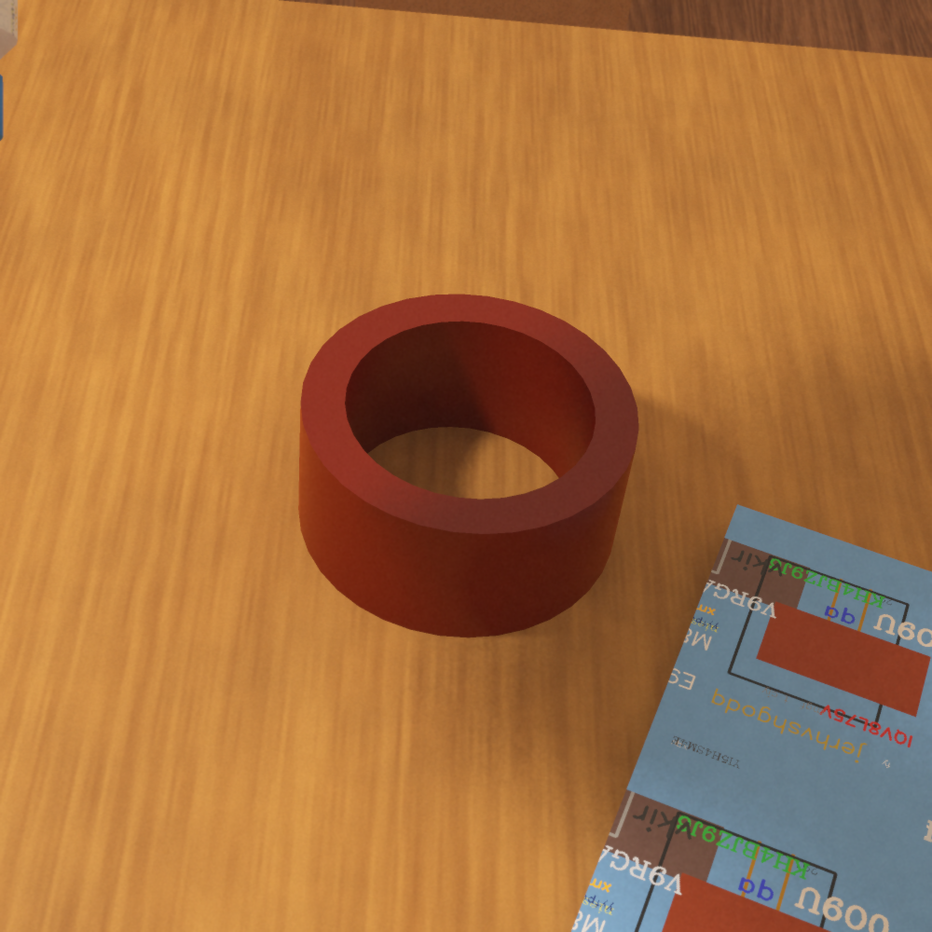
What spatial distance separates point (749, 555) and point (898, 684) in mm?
61

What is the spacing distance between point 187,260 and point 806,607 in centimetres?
26.0

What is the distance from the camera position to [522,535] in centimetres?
45.5

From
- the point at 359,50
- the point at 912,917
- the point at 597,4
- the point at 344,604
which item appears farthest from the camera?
the point at 597,4

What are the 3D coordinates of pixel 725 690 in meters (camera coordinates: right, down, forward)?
(0.075, 0.065, 0.465)

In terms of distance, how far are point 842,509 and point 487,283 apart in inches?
6.17

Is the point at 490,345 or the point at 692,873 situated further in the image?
the point at 490,345

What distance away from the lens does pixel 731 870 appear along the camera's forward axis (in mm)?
425

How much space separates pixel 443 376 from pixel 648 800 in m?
0.161

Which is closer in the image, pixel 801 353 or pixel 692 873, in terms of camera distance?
pixel 692 873

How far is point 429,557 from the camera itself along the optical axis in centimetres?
46.1

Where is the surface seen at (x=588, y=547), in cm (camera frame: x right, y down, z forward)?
(3.7, 2.4, 48.0)

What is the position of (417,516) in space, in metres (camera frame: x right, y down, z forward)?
(-0.014, 0.014, 0.453)

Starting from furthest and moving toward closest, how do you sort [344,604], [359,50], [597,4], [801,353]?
[597,4] > [359,50] > [801,353] > [344,604]

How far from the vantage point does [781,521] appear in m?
0.513

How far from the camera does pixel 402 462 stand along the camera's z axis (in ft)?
1.750

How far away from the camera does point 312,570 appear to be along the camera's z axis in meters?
0.498

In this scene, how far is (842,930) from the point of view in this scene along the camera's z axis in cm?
41.6

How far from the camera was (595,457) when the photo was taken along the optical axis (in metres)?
0.476

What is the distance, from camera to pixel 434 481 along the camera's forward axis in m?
0.529

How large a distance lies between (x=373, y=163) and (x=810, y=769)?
1.028ft

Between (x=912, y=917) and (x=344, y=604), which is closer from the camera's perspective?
(x=912, y=917)

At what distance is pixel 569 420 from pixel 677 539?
2.05 inches
